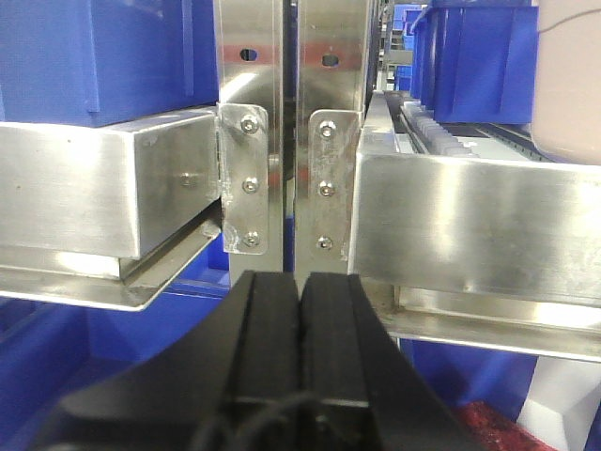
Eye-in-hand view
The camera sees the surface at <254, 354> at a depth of 8 cm.
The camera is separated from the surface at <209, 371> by 7 cm.
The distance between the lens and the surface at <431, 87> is 75 cm.
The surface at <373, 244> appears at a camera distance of 24 cm.
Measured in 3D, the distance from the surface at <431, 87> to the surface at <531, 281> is 57 cm.
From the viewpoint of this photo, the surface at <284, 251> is 41 cm away.
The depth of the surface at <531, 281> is 24 cm.
